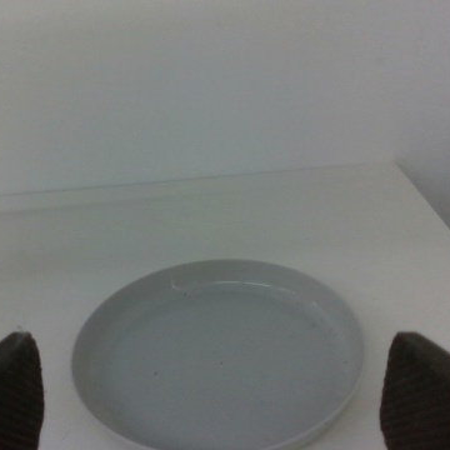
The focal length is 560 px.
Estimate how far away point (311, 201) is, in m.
0.57
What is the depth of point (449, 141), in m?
0.62
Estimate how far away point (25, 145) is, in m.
0.63
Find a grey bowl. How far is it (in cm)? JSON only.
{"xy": [218, 350], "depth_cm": 37.7}
